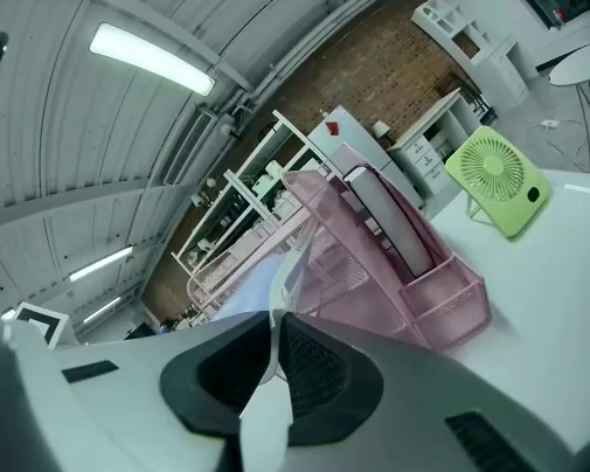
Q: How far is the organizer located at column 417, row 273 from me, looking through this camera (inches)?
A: 11.3
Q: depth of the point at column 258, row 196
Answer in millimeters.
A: 2206
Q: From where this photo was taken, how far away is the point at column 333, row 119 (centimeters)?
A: 171.3
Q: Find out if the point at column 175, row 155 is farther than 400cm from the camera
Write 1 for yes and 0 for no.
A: 0
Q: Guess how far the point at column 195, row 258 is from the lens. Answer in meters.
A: 2.796
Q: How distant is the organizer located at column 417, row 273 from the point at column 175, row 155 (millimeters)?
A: 2834
